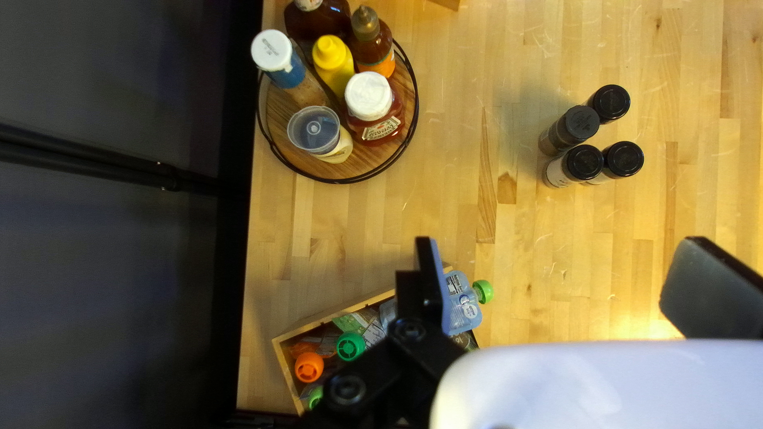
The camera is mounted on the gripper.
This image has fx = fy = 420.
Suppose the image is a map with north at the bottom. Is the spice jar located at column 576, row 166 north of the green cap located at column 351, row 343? No
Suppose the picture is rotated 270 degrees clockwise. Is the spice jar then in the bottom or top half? Top
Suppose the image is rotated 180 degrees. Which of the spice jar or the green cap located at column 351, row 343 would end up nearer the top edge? The green cap
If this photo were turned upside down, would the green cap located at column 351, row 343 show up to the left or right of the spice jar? Right
